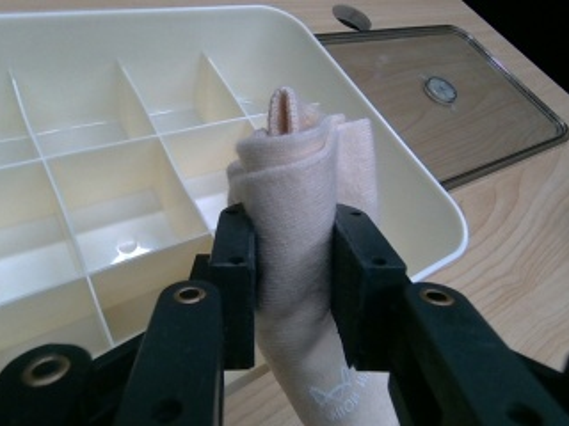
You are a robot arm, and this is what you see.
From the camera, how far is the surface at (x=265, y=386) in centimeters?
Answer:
20.1cm
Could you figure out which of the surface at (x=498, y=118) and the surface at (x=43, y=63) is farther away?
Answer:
the surface at (x=498, y=118)
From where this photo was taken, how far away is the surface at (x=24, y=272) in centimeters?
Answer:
18.3cm
